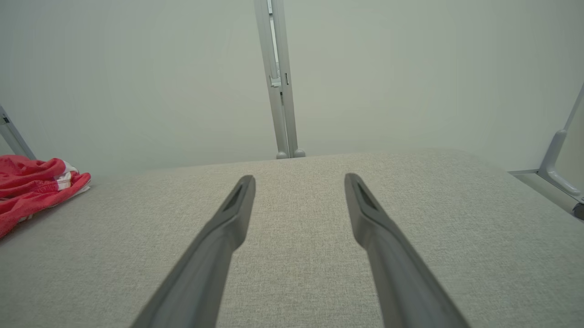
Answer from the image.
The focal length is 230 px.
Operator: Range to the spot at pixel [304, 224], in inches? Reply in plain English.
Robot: From the viewpoint of this photo, the spot at pixel [304, 224] is 12 in away.
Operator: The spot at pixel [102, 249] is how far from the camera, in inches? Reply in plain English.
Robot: The spot at pixel [102, 249] appears at a camera distance of 11 in.
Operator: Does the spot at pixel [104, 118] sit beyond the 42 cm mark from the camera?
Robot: yes
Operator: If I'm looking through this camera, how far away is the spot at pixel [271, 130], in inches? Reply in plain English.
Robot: The spot at pixel [271, 130] has a depth from the camera of 30 in.
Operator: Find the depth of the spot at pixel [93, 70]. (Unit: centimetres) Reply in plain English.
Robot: Along the camera's viewing axis, the spot at pixel [93, 70] is 68 cm out.
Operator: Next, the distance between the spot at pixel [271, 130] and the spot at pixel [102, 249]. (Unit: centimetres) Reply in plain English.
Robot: A string stretched from the spot at pixel [271, 130] to the spot at pixel [102, 249] would measure 57 cm.
